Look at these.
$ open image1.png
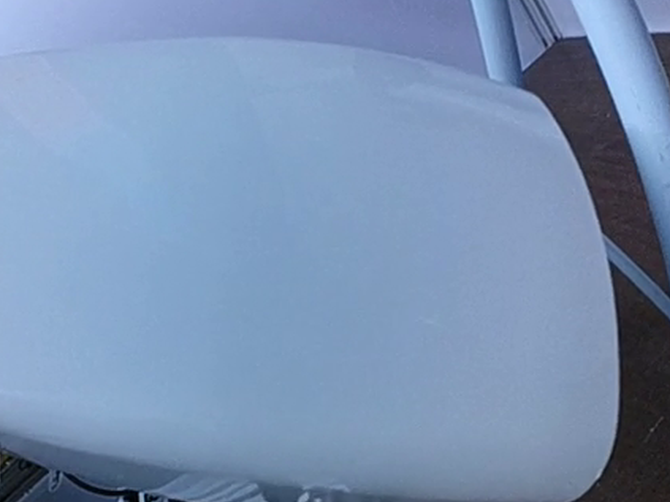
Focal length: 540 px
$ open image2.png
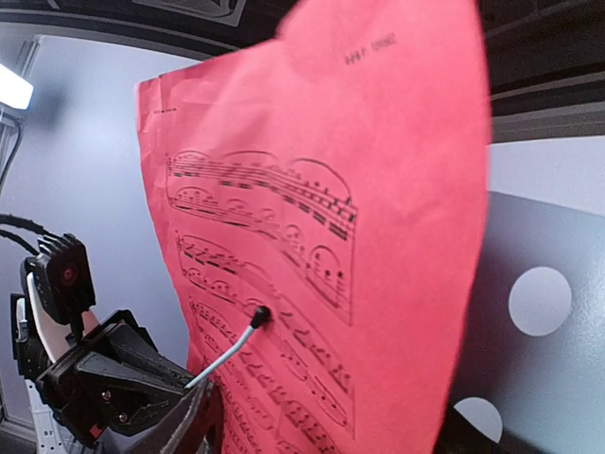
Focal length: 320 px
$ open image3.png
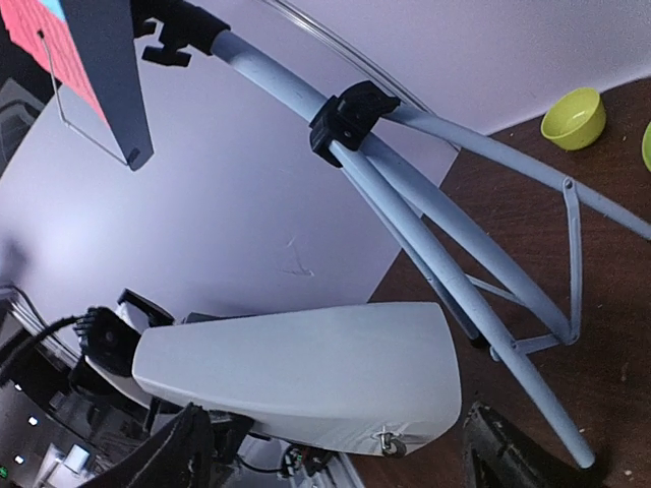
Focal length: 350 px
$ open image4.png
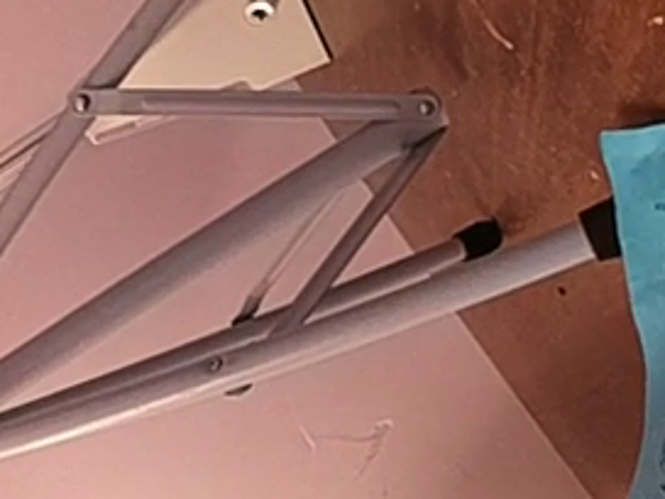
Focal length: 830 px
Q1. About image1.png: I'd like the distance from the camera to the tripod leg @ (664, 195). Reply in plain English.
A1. Estimated at 10.9 centimeters.

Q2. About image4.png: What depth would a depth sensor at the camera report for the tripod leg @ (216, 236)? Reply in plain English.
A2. The depth is 34.5 centimeters.

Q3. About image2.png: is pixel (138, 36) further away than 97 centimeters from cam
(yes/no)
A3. yes

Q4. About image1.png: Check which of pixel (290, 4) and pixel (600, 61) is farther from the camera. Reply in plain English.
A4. My answer is pixel (290, 4).

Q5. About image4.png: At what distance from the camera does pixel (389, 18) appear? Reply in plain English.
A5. Roughly 41.5 centimeters from the viewpoint.

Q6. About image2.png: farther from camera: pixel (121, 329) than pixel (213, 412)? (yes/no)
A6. yes

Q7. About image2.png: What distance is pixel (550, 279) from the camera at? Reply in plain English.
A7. Close to 7.4 centimeters.

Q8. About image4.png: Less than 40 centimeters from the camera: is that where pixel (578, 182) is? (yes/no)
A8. yes

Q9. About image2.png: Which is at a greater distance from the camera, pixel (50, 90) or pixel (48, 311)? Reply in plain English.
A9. Probably pixel (50, 90).

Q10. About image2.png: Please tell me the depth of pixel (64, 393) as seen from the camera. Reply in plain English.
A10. Around 14.2 centimeters.

